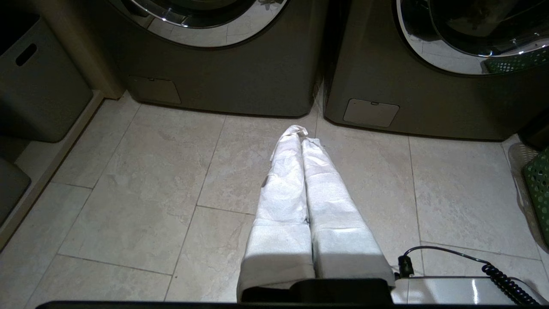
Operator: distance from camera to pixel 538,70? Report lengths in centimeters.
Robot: 72.5 cm
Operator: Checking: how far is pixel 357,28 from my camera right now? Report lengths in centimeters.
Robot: 71.4 cm
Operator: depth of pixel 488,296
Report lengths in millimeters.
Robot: 498 mm
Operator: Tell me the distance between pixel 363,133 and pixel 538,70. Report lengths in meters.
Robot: 0.494 m
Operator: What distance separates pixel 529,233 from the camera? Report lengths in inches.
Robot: 32.5 in
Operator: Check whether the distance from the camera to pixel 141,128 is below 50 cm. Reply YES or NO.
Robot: NO
